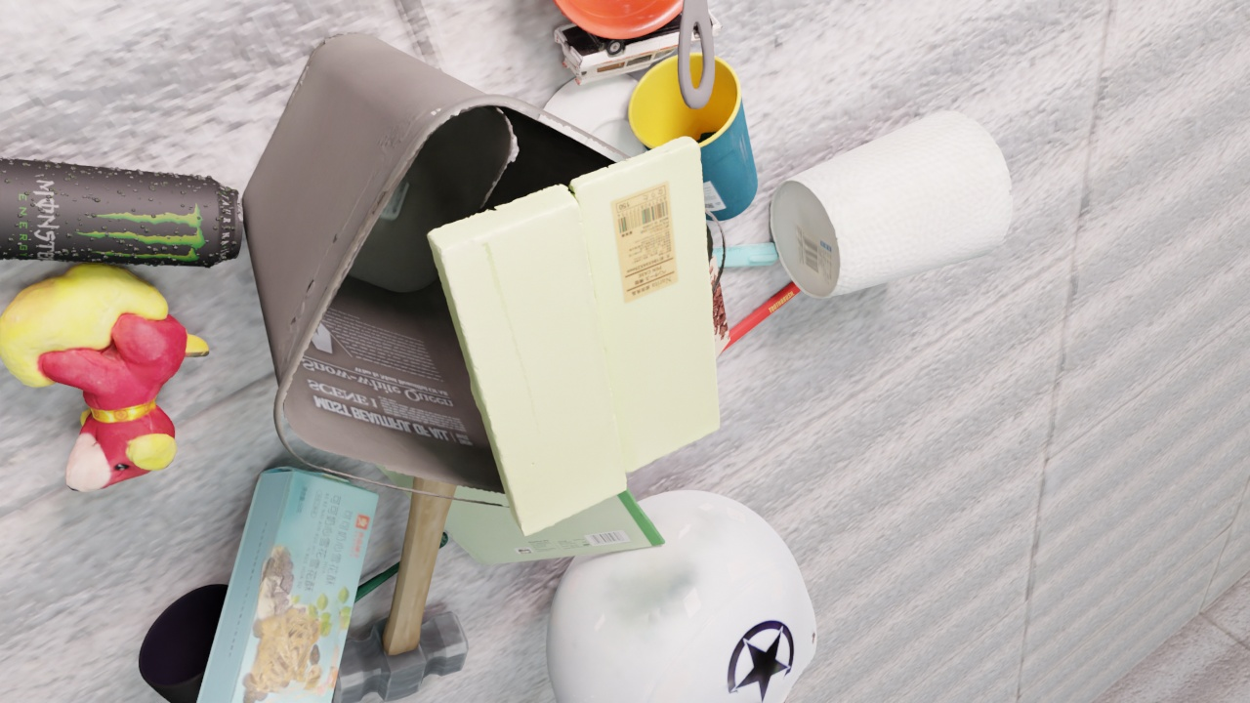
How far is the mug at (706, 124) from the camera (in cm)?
65.3
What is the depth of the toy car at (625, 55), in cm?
61.4
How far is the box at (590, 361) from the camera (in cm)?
44.6
